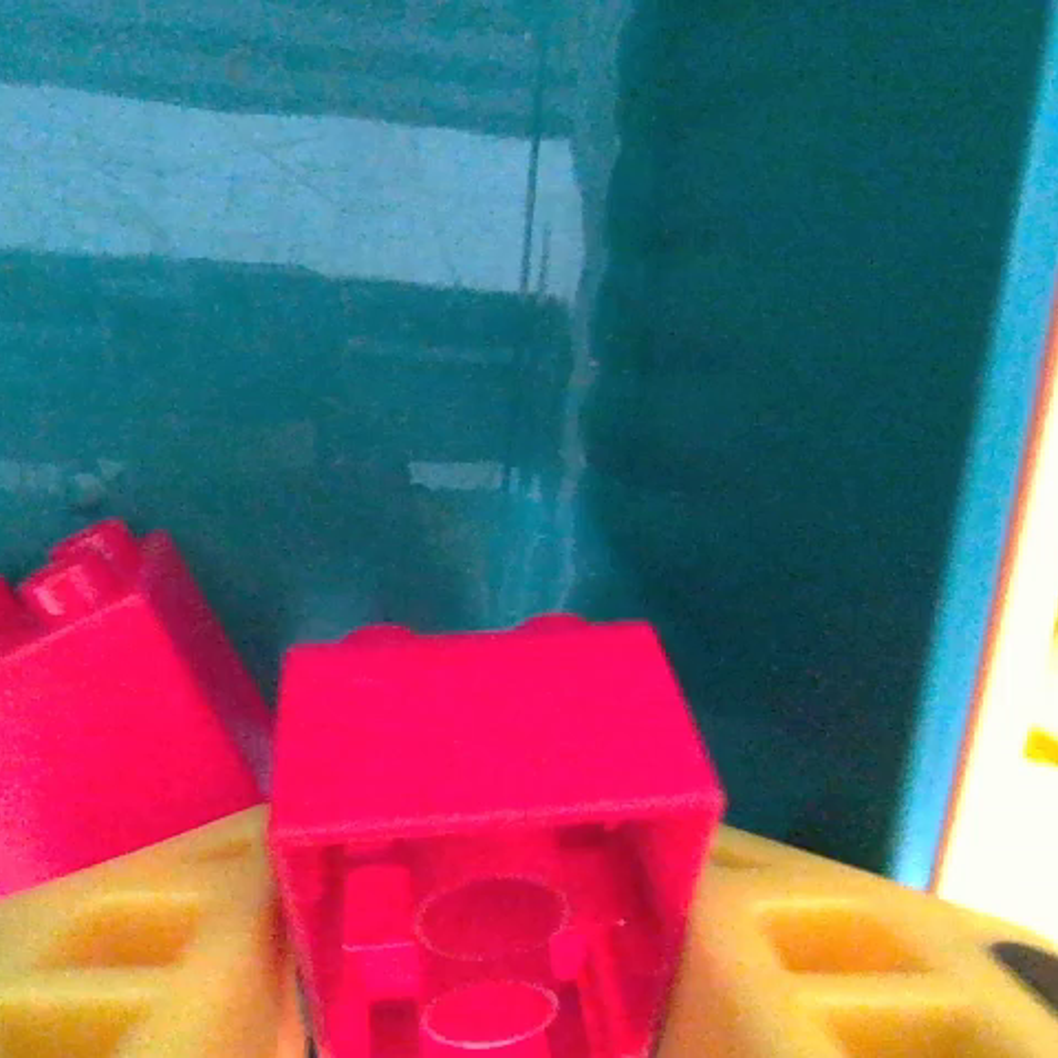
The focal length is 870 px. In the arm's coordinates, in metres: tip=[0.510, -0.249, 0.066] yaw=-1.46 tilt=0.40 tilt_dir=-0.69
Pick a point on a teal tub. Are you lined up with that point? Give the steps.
Teal tub: pixel (799, 331)
Going straight down, the gripper lands at: (482, 852)
Offset right in the picture ~ 0.034 m
Offset up in the picture ~ 0.056 m
Picture right, in the arm's axes = (cos(yaw), sin(yaw)) = (cos(-1.46), sin(-1.46)) = (0.111, -0.994)
Picture up, in the arm's axes = (-sin(yaw), cos(yaw)) = (0.994, 0.111)
Move = offset right * picture right + offset up * picture up = 0.034 * (0.111, -0.994) + 0.056 * (0.994, 0.111) = (0.059, -0.028) m
New position = tip + move = (0.510, -0.249) + (0.059, -0.028) = (0.569, -0.277) m
Distance to move = sqrt(0.059**2 + (-0.028)**2) = 0.065 m
Lined up (within 0.02 m)? 0.065 >= 0.02, so no
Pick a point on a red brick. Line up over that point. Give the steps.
Red brick: pixel (490, 761)
Going straight down, the gripper lands at: (482, 852)
Offset right in the picture ~ -0.007 m
Offset up in the picture ~ 0.022 m
Picture right, in the arm's axes = (cos(yaw), sin(yaw)) = (cos(-1.46), sin(-1.46)) = (0.111, -0.994)
Picture up, in the arm's axes = (-sin(yaw), cos(yaw)) = (0.994, 0.111)
Move = offset right * picture right + offset up * picture up = -0.007 * (0.111, -0.994) + 0.022 * (0.994, 0.111) = (0.021, 0.009) m
New position = tip + move = (0.510, -0.249) + (0.021, 0.009) = (0.531, -0.240) m
Distance to move = sqrt(0.021**2 + 0.009**2) = 0.023 m
Lined up before moving (within 0.02 m)? 0.023 >= 0.02, so no
